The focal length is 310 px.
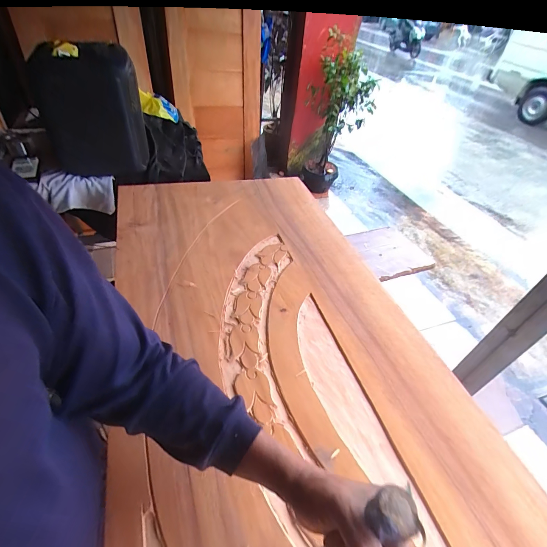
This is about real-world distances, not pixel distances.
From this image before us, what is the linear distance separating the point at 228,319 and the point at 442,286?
2031 mm

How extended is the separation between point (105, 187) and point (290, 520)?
987mm

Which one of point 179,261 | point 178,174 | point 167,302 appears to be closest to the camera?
point 167,302

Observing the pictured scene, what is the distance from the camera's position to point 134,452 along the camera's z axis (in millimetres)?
418

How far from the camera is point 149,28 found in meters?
1.60

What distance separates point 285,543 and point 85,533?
227 millimetres

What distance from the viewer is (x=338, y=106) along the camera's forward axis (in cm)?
241.6

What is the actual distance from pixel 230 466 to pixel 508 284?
2712 millimetres

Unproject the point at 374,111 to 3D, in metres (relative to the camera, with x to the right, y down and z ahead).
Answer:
(0.821, -1.317, 2.519)

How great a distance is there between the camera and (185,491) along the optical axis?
1.343 feet

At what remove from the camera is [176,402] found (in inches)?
13.72

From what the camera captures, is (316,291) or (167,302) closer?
(167,302)

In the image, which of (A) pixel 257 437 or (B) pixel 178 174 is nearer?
(A) pixel 257 437

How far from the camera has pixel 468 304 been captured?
2098mm

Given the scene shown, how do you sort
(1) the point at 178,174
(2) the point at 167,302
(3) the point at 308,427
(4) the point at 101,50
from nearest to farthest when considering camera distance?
(3) the point at 308,427, (2) the point at 167,302, (4) the point at 101,50, (1) the point at 178,174

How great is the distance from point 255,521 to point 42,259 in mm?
393

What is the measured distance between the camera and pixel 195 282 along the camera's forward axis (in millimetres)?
680

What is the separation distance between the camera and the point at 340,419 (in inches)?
19.85

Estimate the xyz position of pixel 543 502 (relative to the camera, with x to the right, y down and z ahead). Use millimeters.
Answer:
(379, 322, 435)

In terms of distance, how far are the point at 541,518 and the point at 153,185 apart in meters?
1.07

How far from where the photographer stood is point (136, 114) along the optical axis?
929 mm

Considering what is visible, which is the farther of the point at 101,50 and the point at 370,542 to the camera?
the point at 101,50

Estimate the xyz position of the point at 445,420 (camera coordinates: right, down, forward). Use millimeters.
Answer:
(286, 244, 515)
